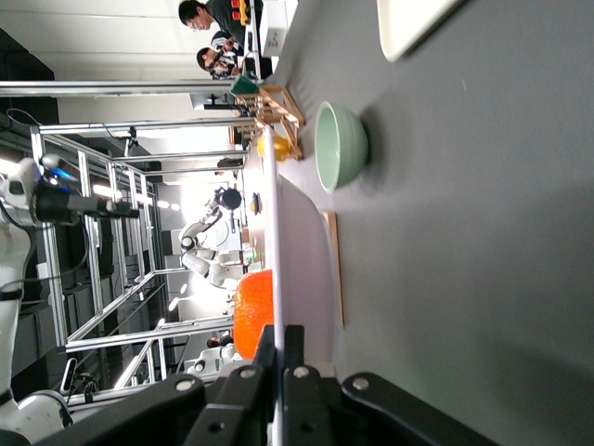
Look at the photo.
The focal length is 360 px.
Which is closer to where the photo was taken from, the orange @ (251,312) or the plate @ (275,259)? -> The plate.
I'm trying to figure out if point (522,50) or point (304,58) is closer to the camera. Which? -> Point (522,50).
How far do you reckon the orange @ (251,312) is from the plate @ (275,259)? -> About 2.7in.
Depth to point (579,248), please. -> About 8.6in.
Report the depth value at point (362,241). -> About 23.1in.
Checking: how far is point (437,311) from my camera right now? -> About 15.0in.
